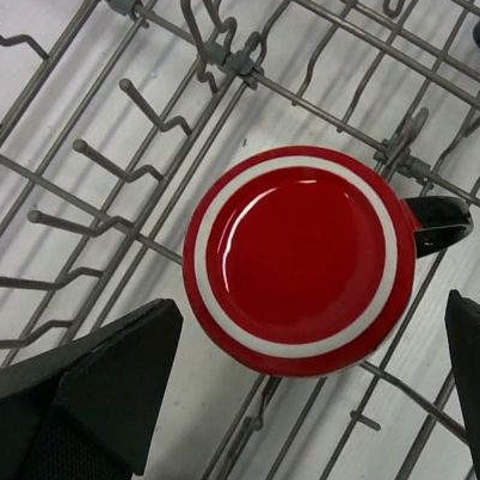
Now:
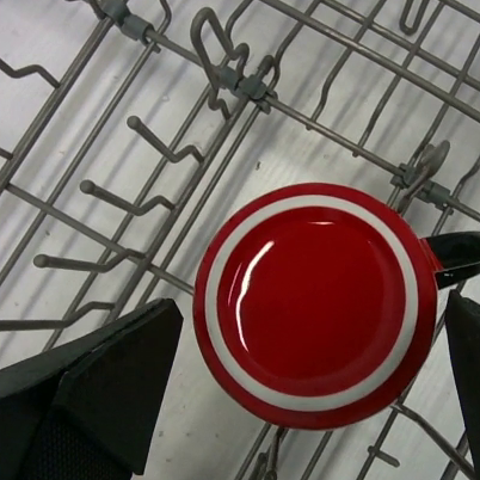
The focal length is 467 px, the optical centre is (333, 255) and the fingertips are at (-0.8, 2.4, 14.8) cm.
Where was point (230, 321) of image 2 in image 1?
[218, 273]
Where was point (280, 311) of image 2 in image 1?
[267, 264]
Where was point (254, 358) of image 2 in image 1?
[243, 311]
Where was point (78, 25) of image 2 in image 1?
[65, 0]
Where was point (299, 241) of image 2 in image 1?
[285, 200]
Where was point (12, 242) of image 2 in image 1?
[0, 213]
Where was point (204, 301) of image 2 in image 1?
[194, 257]
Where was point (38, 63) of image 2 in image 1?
[28, 33]
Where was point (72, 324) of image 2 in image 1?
[63, 286]
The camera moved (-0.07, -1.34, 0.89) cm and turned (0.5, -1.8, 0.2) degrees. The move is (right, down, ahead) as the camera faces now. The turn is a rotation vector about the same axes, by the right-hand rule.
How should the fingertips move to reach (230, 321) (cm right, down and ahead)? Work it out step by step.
Same point in image 1: (218, 273)
Lens distortion: small
With the camera's turn undone = (218, 273) rotated by (-0.5, 1.8, -0.2) degrees = (233, 277)
Parallax in y = 277 - 321 = -44 px
Pixels from centre = 277 - 255 = 22 px
Depth = (focal length * move down - pixels from centre * move ahead) / parallax = (467 * (-1.34) - 22 * 0.89) / (-44) = (-625.78 - 19.58) / (-44) = -645.36 / (-44) = 14.7 cm
Right of the camera = (x - centre x) * depth / focal length = (230 - 333) * 14.7 / 467 = -3.2 cm
Down from the camera = (y - centre y) * depth / focal length = (321 - 255) * 14.7 / 467 = 2.1 cm
Offset = (right, down, depth) - fingertips = (-3.2, 2.1, 14.7) - (-0.8, 2.4, 14.8) = (-2.4, -0.3, -0.1) cm
Between the fingers? maybe
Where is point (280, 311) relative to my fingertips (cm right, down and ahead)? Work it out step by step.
Same point in image 1: (267, 264)
Lens distortion: small
With the camera's turn undone = (267, 264) rotated by (-0.5, 1.8, -0.2) degrees = (282, 268)
Parallax in y = 268 - 311 = -43 px
Pixels from centre = 268 - 255 = 13 px
Depth = (focal length * move down - pixels from centre * move ahead) / parallax = (467 * (-1.34) - 13 * 0.89) / (-43) = (-625.78 - 11.57) / (-43) = -637.35 / (-43) = 14.8 cm
Right of the camera = (x - centre x) * depth / focal length = (280 - 333) * 14.8 / 467 = -1.7 cm
Down from the camera = (y - centre y) * depth / focal length = (311 - 255) * 14.8 / 467 = 1.8 cm
Offset = (right, down, depth) - fingertips = (-1.7, 1.8, 14.8) - (-0.8, 2.4, 14.8) = (-0.9, -0.6, 0.0) cm
Between the fingers? maybe
